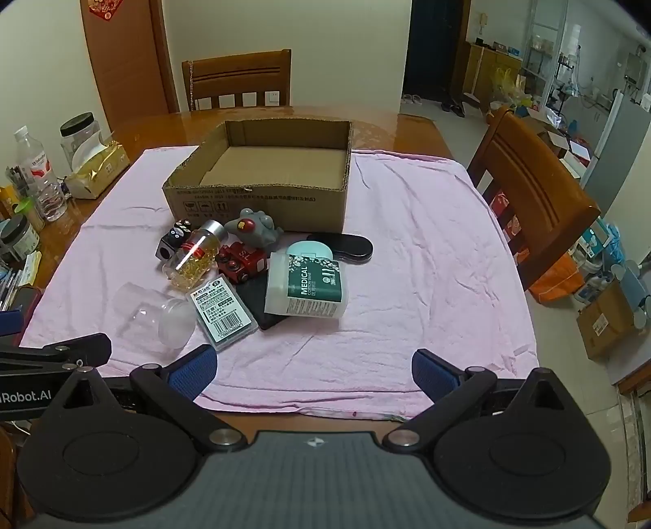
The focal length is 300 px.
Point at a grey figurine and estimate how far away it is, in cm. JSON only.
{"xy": [254, 228], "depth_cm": 33.0}
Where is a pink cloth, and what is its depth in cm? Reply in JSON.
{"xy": [439, 283], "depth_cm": 35.9}
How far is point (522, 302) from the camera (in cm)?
34.1
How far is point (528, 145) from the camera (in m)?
0.46
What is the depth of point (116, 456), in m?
0.04
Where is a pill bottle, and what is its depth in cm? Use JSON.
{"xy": [304, 285], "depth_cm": 30.1}
